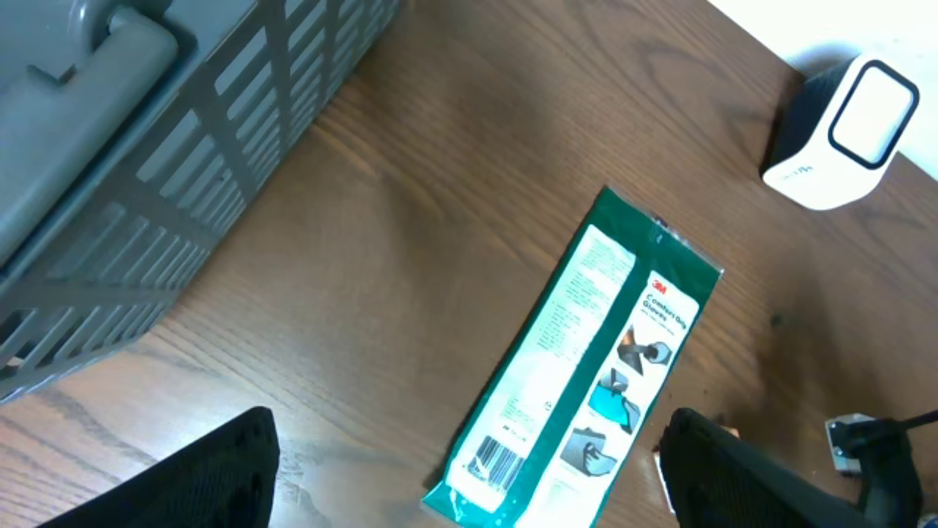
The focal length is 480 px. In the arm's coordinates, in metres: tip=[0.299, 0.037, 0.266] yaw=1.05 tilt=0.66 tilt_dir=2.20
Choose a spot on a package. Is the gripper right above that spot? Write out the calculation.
Package: pixel (548, 434)
Going straight down, the gripper lands at: (360, 359)
Error right in the picture ≈ 0.145 m
Error up in the picture ≈ -0.058 m
Picture right, in the arm's axes = (cos(yaw), sin(yaw)) = (cos(1.05), sin(1.05)) = (0.498, 0.867)
Picture up, in the arm's axes = (-sin(yaw), cos(yaw)) = (-0.867, 0.498)
Move = error right · picture right + error up · picture up = 0.145 · (0.498, 0.867) + (-0.058) · (-0.867, 0.498) = (0.122, 0.097) m
Target = tip + move = (0.299, 0.037) + (0.122, 0.097) = (0.421, 0.134) m
Length of the move = √(0.122² + 0.097²) = 0.156 m
Lined up (within 0.02 m)? 0.156 ≥ 0.02, so no
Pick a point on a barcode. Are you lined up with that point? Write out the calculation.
Barcode: pixel (496, 462)
Going straight down, the gripper lands at: (360, 359)
Error right in the picture ≈ 0.102 m
Error up in the picture ≈ -0.077 m
Picture right, in the arm's axes = (cos(yaw), sin(yaw)) = (cos(1.05), sin(1.05)) = (0.498, 0.867)
Picture up, in the arm's axes = (-sin(yaw), cos(yaw)) = (-0.867, 0.498)
Move = error right · picture right + error up · picture up = 0.102 · (0.498, 0.867) + (-0.077) · (-0.867, 0.498) = (0.118, 0.050) m
Target = tip + move = (0.299, 0.037) + (0.118, 0.050) = (0.417, 0.087) m
Length of the move = √(0.118² + 0.050²) = 0.128 m
Lined up (within 0.02 m)? 0.128 ≥ 0.02, so no
